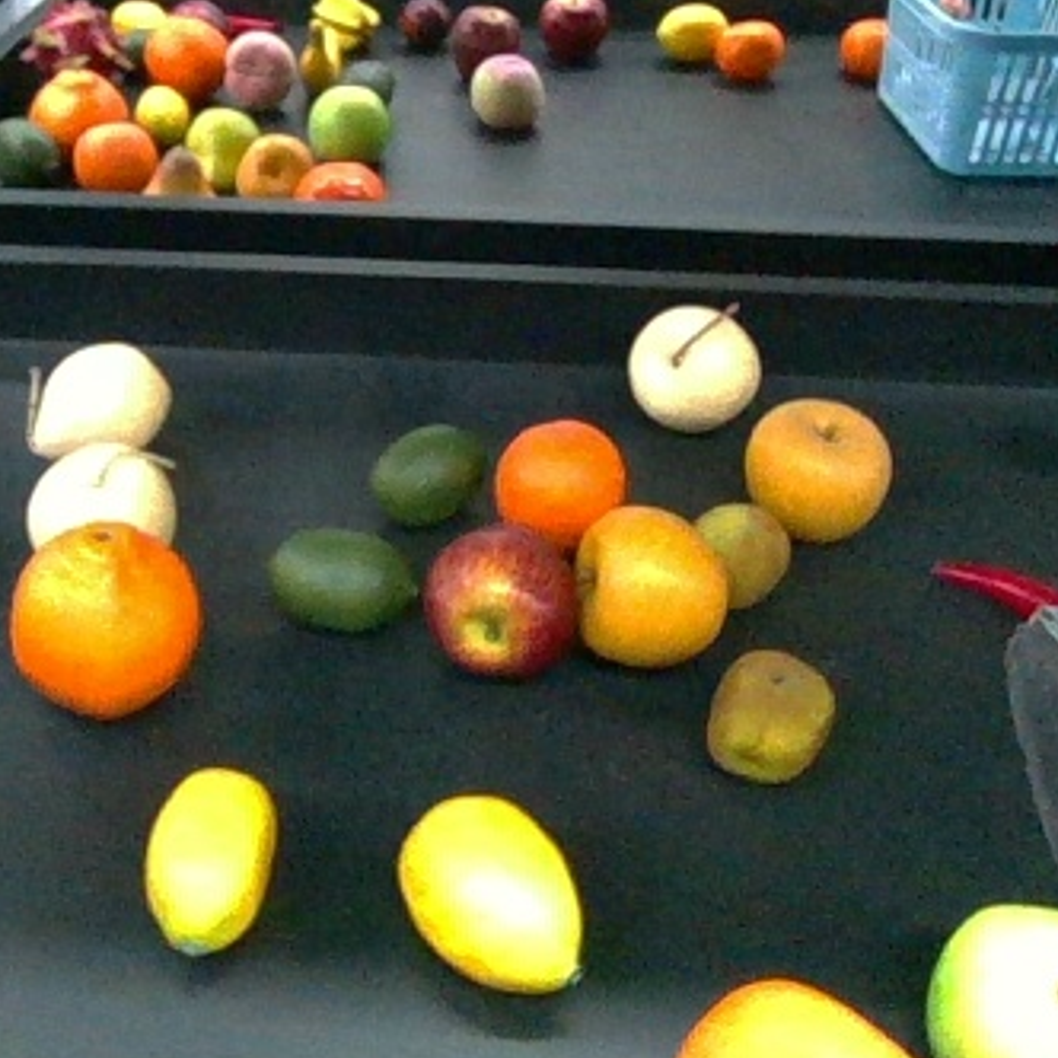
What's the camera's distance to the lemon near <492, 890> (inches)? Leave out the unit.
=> 21.0
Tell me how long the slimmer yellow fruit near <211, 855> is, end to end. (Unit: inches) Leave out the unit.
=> 3.2
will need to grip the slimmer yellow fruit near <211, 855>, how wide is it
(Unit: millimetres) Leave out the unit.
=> 56
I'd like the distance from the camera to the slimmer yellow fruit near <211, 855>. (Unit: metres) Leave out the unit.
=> 0.550
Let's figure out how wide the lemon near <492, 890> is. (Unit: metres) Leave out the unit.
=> 0.072
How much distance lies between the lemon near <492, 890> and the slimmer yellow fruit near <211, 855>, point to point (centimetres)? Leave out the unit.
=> 12.2
